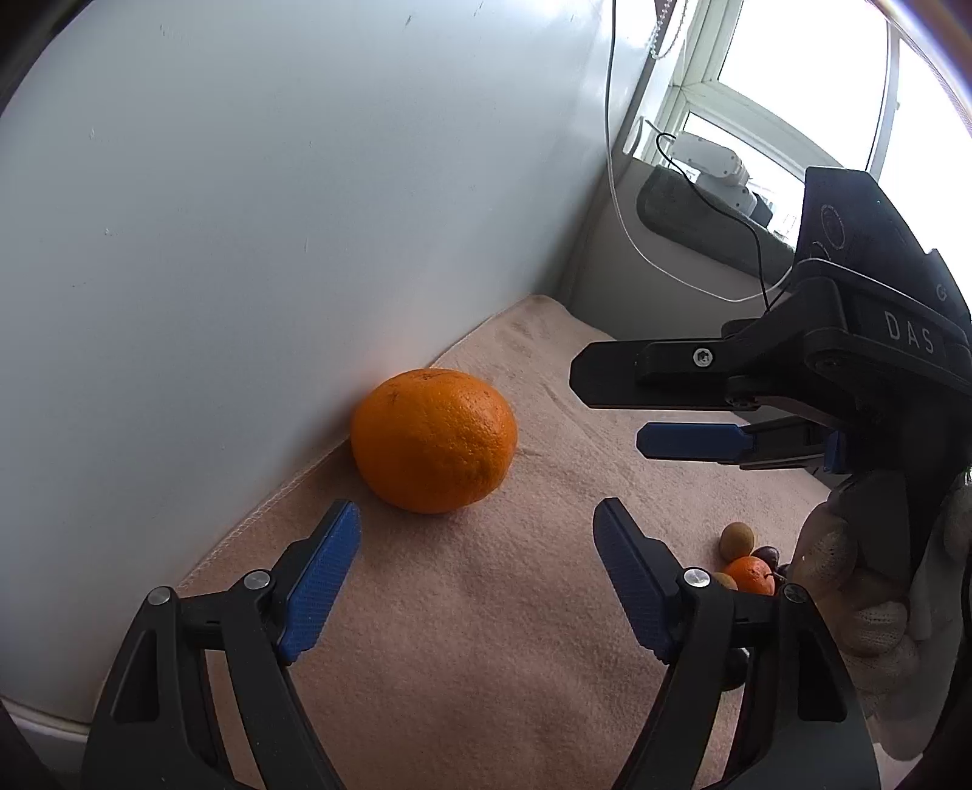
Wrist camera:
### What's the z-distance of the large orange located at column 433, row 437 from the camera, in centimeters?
13.7 cm.

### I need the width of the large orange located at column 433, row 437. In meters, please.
0.069 m.

